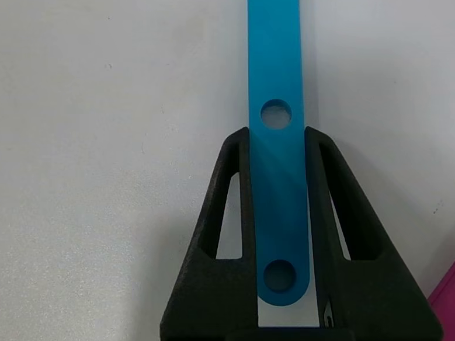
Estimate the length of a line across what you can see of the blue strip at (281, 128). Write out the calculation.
Actual span ≈ 1.6 cm
Endpoints: (249, 130), (304, 128)
Apparent span = sqrt((304 - 249)^2 + (130 - 128)^2) = 55 px
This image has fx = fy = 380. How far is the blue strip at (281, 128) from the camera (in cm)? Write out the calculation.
Distance from the camera = focal length * actual span / apparent span = 380 * 1.6 / 55 = 11.1 cm
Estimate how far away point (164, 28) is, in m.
0.120
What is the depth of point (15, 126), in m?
0.114
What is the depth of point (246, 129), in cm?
11.3
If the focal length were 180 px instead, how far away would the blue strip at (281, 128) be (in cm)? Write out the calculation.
Distance from the camera = focal length * actual span / apparent span = 180 * 1.6 / 55 = 5.2 cm
